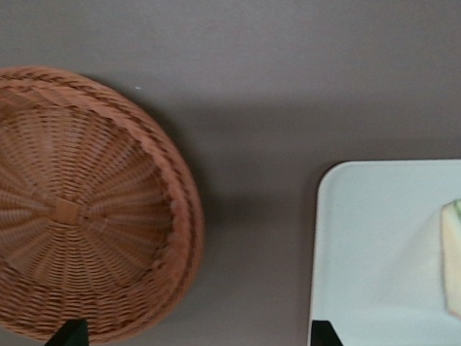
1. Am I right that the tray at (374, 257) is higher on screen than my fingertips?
Yes.
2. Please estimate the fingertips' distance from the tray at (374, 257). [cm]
Approximately 32.6 centimeters.
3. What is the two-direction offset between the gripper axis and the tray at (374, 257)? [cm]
Right: 18.0 centimeters, down: 5.5 centimeters.
